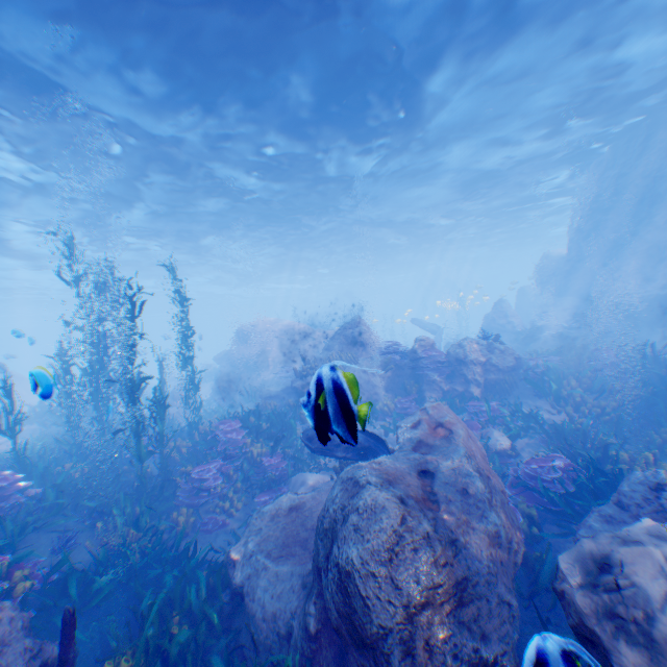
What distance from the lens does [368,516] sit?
13.9 feet

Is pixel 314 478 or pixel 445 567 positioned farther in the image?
pixel 314 478

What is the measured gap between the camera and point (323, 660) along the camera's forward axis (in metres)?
4.19

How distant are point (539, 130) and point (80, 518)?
75.3 feet

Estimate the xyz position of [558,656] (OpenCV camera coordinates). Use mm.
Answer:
(731, 1049, 1085)

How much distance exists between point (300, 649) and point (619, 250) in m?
24.6

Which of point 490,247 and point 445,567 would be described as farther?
point 490,247

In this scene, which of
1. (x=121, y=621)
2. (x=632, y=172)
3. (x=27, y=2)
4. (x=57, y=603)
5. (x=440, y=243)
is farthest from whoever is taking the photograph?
(x=440, y=243)

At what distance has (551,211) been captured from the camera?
1180 inches

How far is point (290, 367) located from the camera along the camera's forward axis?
20.4 metres

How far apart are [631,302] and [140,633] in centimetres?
2396

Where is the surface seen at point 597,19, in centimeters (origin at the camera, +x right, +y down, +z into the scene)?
(805, -957, 1016)

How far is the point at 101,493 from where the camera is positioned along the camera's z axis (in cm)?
896

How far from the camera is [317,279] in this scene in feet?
181

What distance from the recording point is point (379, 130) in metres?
14.8

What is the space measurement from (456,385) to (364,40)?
11.6 metres

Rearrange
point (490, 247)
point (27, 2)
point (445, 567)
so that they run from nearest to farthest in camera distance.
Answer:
point (445, 567) < point (27, 2) < point (490, 247)

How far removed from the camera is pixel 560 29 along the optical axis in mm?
10391

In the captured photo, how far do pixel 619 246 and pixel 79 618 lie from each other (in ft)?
88.4

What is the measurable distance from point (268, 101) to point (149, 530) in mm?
13800

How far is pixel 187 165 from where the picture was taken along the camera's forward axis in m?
15.9

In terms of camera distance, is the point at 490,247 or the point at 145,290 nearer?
the point at 490,247

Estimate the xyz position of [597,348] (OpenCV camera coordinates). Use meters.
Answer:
(9.46, 0.54, 11.94)
